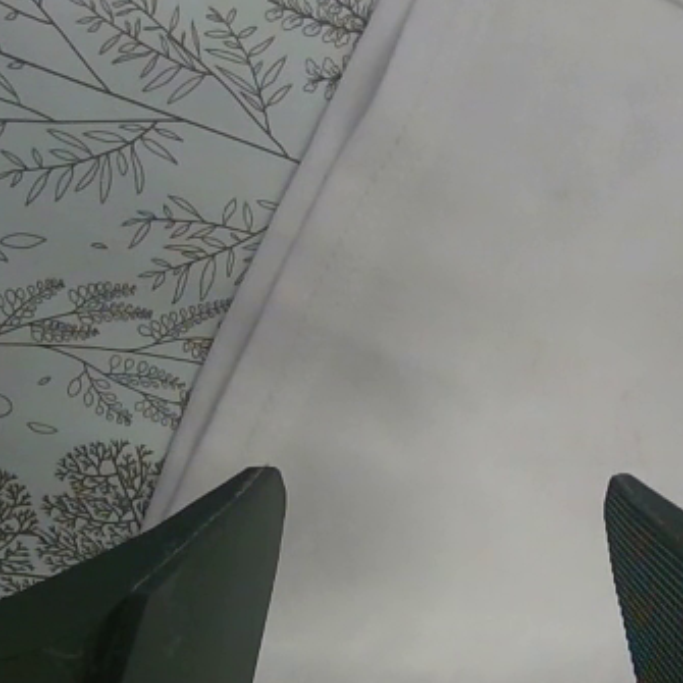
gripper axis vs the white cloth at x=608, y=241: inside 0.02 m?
no
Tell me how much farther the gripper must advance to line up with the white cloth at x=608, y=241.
About 0.082 m along the axis.
